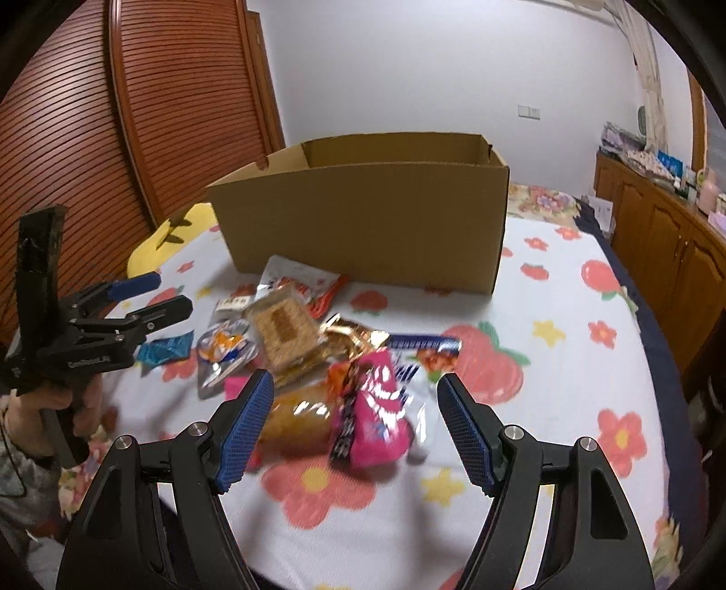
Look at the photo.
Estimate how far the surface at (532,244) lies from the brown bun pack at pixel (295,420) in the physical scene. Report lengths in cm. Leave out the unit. 33.7
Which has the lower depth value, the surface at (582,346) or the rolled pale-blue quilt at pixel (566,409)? Can't see any rolled pale-blue quilt
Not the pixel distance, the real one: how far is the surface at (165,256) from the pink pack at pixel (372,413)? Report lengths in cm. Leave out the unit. 77.8
